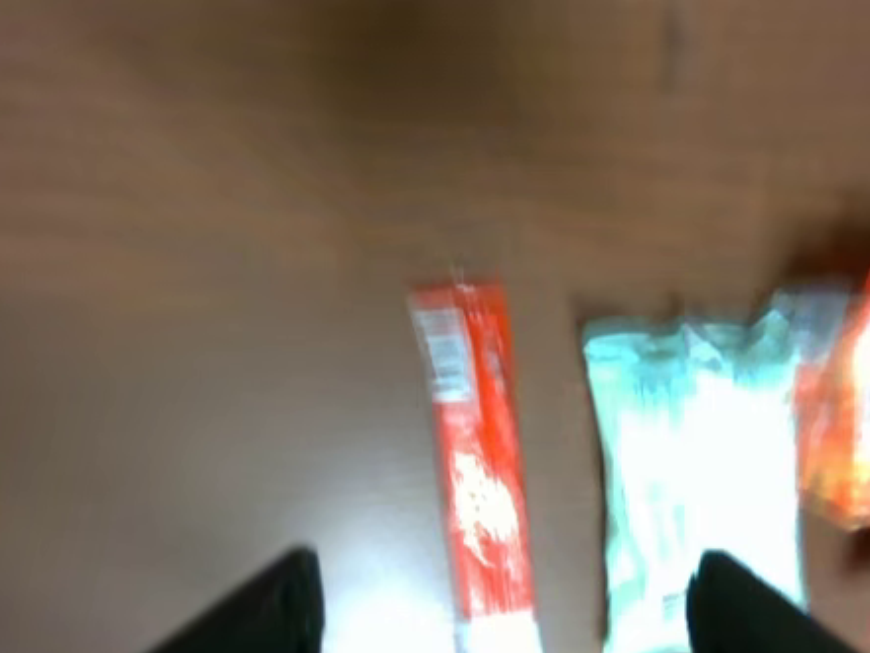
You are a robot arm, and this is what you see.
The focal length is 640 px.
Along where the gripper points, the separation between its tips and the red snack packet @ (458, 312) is 0.154 m.
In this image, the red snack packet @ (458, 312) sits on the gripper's left.
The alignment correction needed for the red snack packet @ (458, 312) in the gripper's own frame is 0.015 m left and 0.020 m down.
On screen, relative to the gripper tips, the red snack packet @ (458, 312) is higher.
